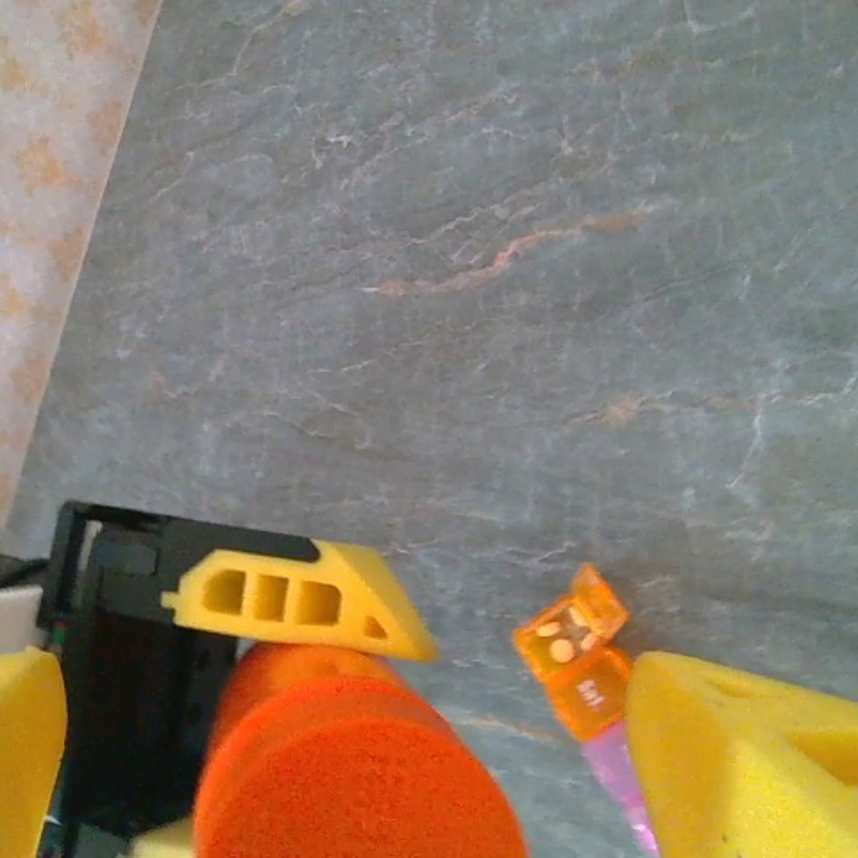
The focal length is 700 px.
Q1. Which horizontal and vertical shift centers the end effector on the cap at (354, 771) in mm? No need to be exact.
A1. 1 mm right, then 17 mm down

